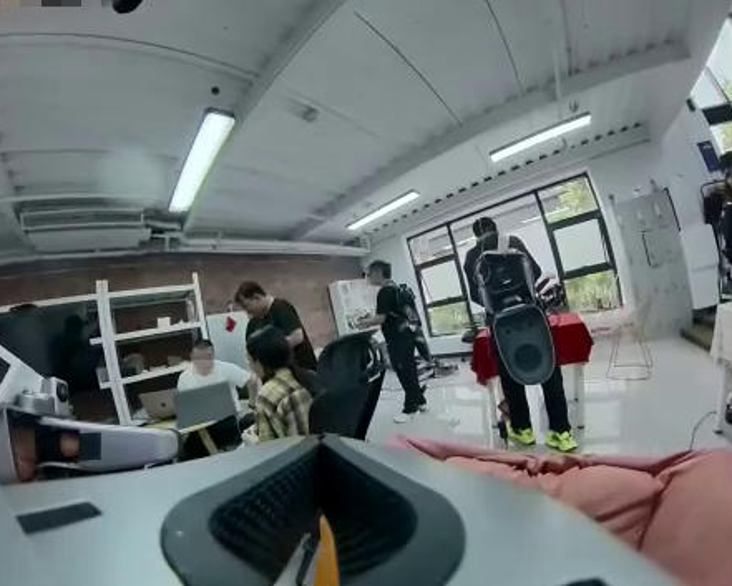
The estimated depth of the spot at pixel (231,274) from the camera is 11.1 ft.
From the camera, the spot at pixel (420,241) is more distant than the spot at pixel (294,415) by 14.2 ft.
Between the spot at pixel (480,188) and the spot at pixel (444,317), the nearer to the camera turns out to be the spot at pixel (480,188).
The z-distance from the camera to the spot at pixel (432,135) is 8.5 ft.
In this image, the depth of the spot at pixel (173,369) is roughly 6.6 ft.
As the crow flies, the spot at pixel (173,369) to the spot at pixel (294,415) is 6.6 ft.
